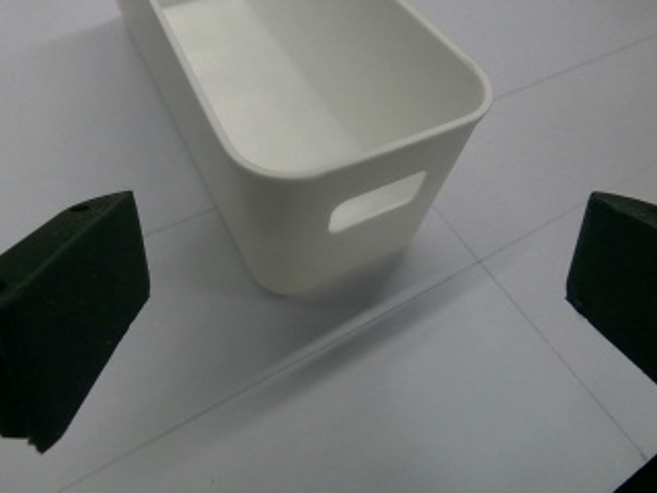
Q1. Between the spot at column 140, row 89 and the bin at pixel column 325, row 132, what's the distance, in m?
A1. 0.120 metres

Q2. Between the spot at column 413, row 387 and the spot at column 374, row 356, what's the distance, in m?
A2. 0.021 metres

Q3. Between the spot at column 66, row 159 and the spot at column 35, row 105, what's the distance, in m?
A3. 0.051 metres

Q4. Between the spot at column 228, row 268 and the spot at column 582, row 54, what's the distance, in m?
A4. 0.309 metres

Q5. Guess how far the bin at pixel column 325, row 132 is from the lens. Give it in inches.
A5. 10.5 inches

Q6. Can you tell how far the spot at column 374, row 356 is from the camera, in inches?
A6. 7.8 inches

